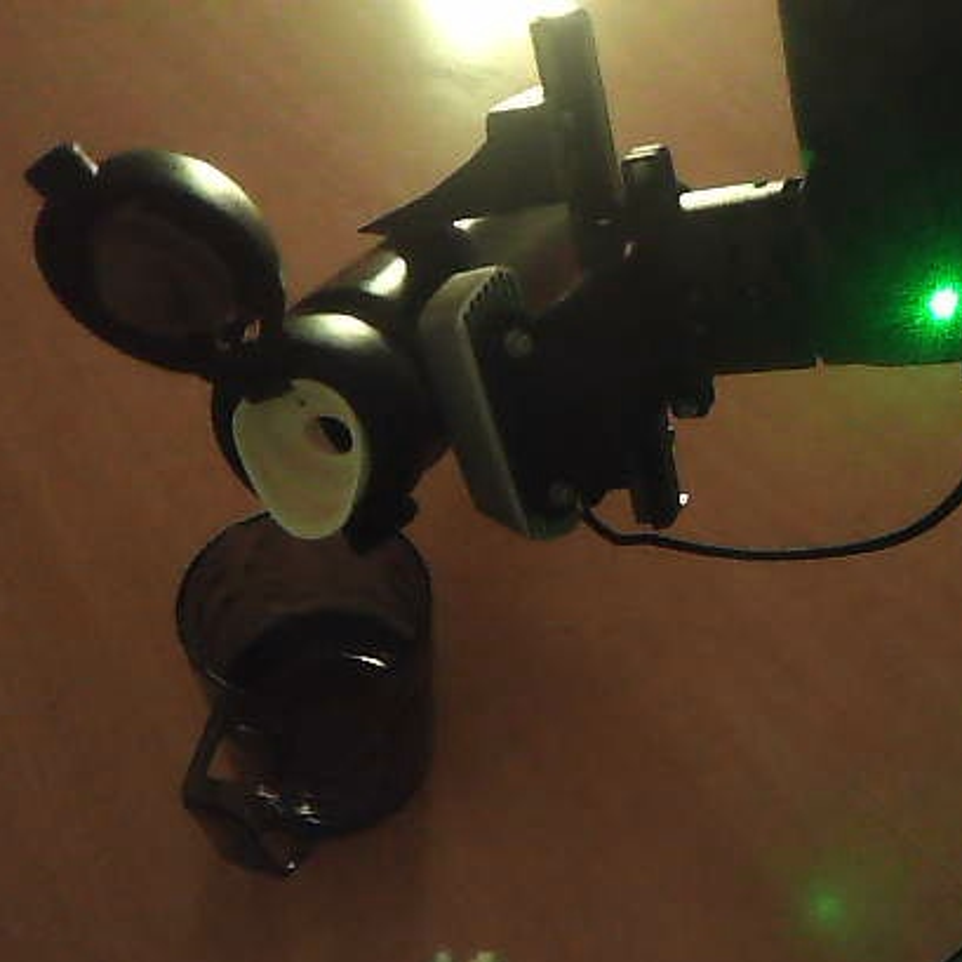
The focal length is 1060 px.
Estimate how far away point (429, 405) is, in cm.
29.9
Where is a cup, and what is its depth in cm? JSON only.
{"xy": [302, 633], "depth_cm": 39.0}
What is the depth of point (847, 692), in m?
0.43
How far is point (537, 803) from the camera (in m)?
0.40
